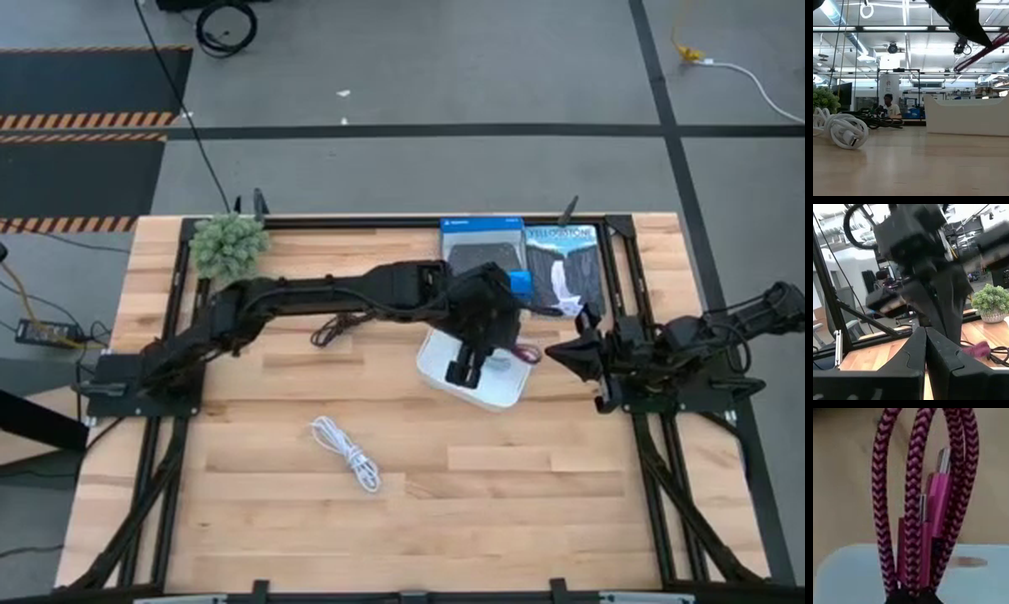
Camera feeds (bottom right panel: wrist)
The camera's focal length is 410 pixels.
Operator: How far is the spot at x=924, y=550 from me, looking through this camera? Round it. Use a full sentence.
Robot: The camera is separated from the spot at x=924, y=550 by 4 inches.
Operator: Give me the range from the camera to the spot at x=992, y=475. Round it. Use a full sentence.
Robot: Judging by eye, the spot at x=992, y=475 is 13 inches from the camera.
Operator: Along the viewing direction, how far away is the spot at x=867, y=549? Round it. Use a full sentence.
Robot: The z-distance from the camera to the spot at x=867, y=549 is 10 inches.
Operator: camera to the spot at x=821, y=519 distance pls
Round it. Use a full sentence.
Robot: From the lens, the spot at x=821, y=519 is about 13 inches away.
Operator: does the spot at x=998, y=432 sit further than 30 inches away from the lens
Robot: No
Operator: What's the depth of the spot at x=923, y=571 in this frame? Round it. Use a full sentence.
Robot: Relative to the camera, the spot at x=923, y=571 sits at a depth of 4 inches.
